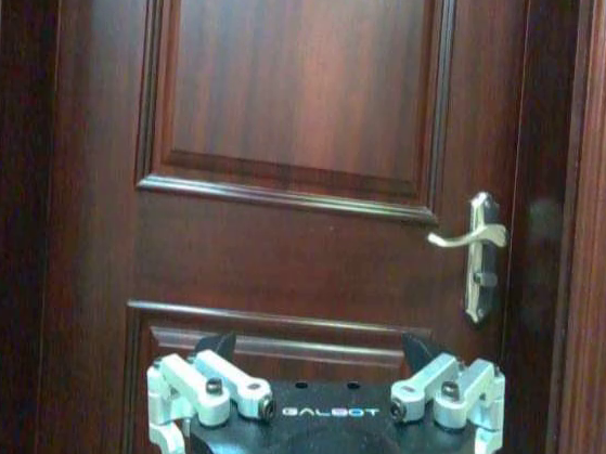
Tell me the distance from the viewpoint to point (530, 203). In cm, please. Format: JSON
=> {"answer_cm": 48.7}
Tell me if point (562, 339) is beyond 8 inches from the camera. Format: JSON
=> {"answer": true}
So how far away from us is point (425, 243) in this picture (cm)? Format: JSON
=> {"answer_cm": 51.7}
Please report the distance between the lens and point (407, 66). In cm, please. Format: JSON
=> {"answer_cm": 51.3}
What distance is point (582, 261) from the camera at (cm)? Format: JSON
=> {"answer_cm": 41.9}
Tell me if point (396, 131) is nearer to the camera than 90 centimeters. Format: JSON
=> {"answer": true}
